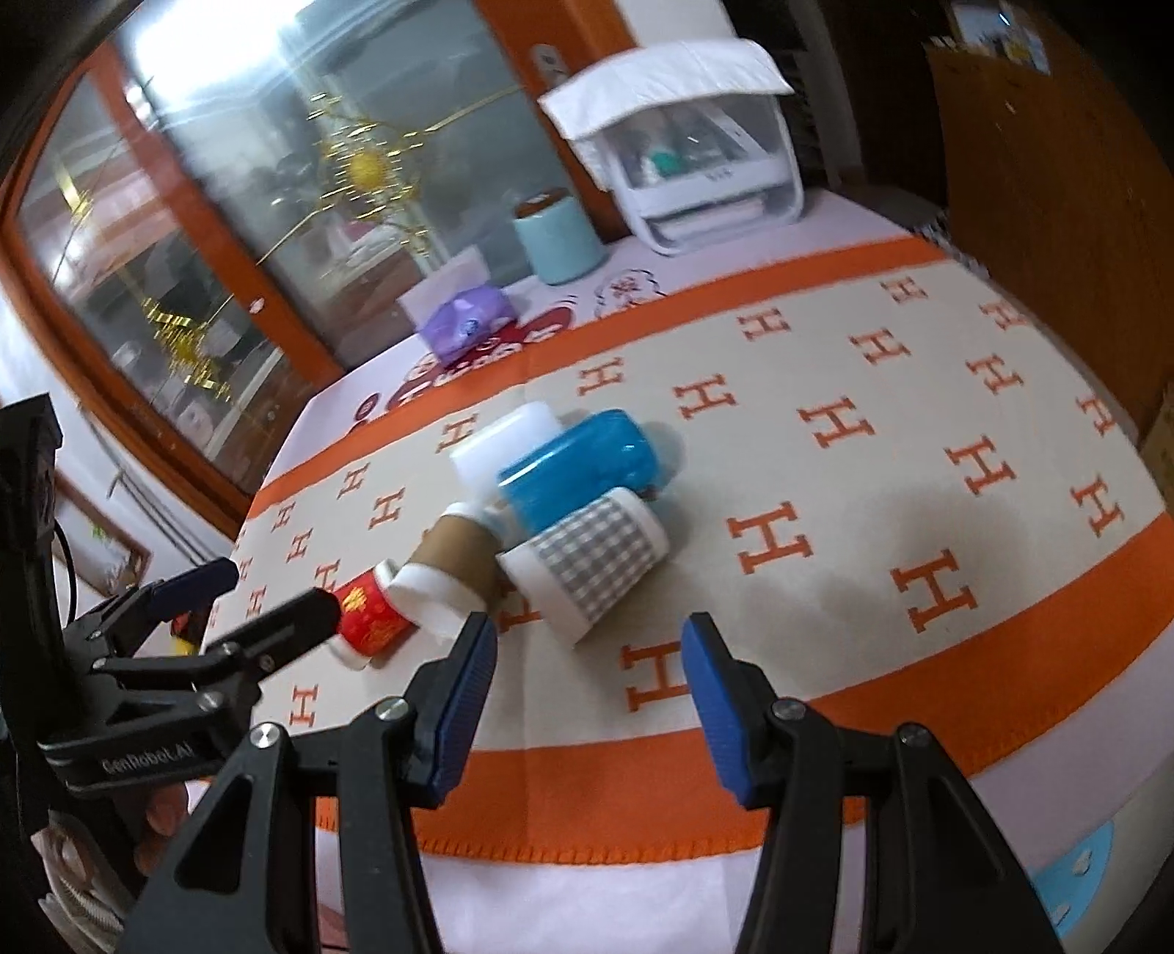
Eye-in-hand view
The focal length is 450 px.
Input: In which direction, leftward or rightward from the camera, would a sideways sweep of the red cup at (366, 621) bring it into contact with the checked cup at (594, 565)?
(a) rightward
(b) leftward
Output: a
Input: Which side of the red cup at (366, 621), left or right from the camera's view, can a gripper come in from sideways with no risk of bumping the checked cup at (594, 565)?
(a) right
(b) left
Output: b
